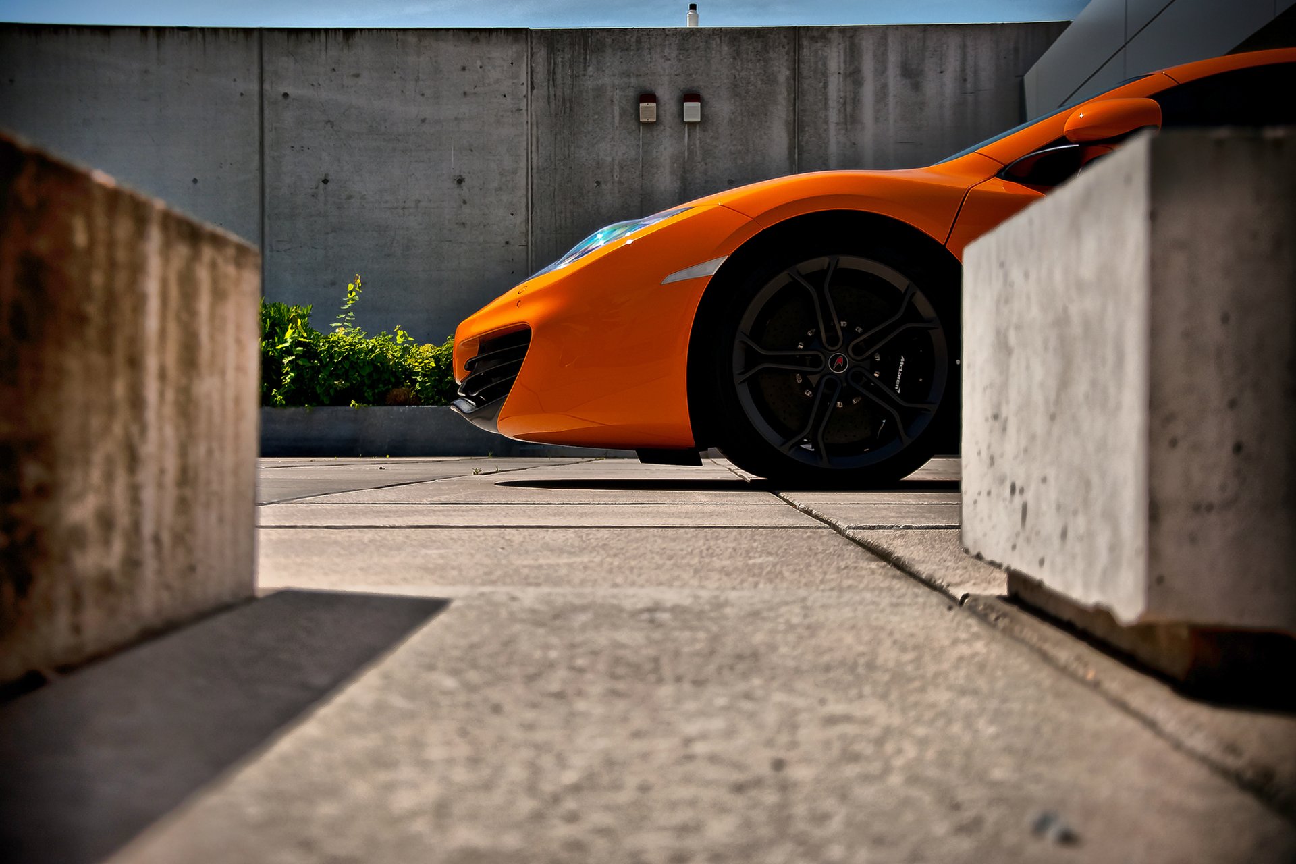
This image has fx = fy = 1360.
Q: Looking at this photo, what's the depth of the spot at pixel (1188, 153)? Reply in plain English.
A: Looking through the camera, the spot at pixel (1188, 153) is about 151.0 centimeters away.
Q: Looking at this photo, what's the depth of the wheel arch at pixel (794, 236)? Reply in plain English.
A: Looking through the camera, the wheel arch at pixel (794, 236) is about 317.7 centimeters away.
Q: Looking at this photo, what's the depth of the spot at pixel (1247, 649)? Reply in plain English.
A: Looking through the camera, the spot at pixel (1247, 649) is about 152.8 centimeters away.
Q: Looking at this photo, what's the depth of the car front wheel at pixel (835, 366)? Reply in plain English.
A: Looking through the camera, the car front wheel at pixel (835, 366) is about 314.9 centimeters away.
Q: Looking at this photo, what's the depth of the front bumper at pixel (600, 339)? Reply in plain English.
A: Looking through the camera, the front bumper at pixel (600, 339) is about 314.9 centimeters away.
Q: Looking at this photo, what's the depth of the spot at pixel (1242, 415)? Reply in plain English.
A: Looking through the camera, the spot at pixel (1242, 415) is about 150.4 centimeters away.
